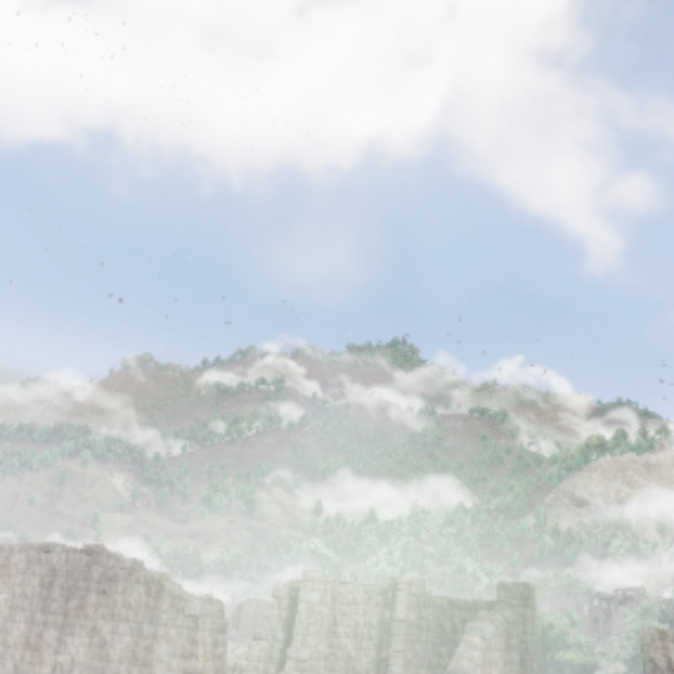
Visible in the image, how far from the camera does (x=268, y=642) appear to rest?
35.7m

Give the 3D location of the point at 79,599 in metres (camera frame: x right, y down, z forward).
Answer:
(-10.09, 10.59, 29.40)

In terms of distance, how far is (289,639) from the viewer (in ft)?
116

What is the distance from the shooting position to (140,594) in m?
28.6

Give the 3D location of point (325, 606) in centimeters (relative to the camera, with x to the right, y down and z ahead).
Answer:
(-58, 1280, 3473)

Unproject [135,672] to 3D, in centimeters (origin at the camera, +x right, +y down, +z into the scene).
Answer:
(-736, 1258, 2751)

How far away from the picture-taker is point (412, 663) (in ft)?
106

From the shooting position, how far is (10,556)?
31999 mm

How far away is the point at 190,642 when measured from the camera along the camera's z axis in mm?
26912

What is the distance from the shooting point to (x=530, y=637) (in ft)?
100

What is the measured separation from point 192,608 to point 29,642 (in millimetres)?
8220

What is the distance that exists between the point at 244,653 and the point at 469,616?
3058 cm

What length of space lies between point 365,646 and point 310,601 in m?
3.07

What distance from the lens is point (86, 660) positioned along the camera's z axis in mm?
28448

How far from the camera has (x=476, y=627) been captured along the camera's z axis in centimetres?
2700
